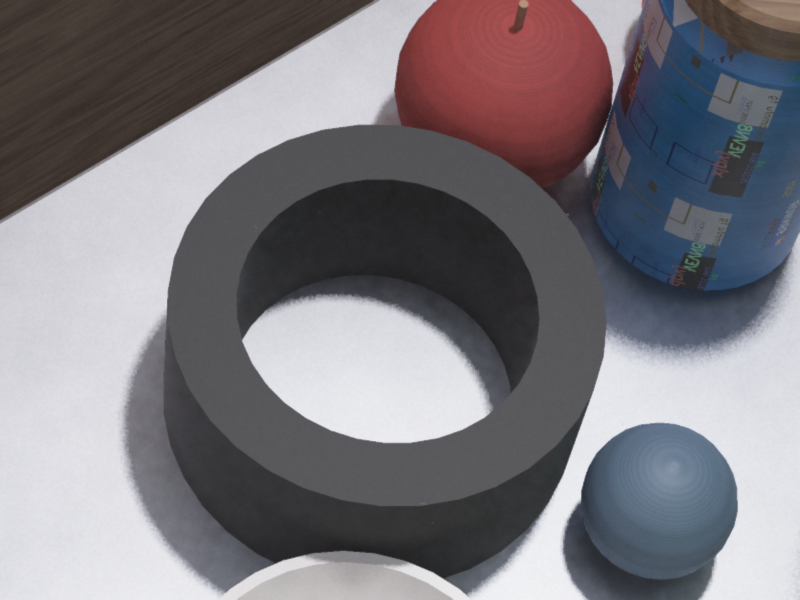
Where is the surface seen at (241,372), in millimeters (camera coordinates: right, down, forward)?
(-39, 18, 612)

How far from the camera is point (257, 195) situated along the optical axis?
2.096 feet

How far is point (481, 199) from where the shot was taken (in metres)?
0.645

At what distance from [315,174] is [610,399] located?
10.3cm

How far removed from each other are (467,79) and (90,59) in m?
0.488

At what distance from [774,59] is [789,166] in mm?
43

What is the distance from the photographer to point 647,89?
25.07 inches

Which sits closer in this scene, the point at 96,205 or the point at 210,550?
the point at 210,550

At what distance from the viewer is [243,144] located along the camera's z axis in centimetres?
70.4

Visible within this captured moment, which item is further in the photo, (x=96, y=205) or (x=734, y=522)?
(x=96, y=205)

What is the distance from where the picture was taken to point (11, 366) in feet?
2.168

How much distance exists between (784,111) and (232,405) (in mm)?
153

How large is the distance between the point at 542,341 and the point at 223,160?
0.404ft

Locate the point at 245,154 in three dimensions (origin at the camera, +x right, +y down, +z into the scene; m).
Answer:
(-0.043, -0.041, 0.702)

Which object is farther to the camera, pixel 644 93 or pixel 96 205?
pixel 96 205

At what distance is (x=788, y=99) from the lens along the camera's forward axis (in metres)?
0.610

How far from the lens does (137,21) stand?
44.26 inches

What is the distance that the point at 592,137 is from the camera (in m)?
0.678

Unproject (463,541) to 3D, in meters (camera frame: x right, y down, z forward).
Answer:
(0.016, 0.060, 0.626)

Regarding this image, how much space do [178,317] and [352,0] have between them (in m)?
0.649

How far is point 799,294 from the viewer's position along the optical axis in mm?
698
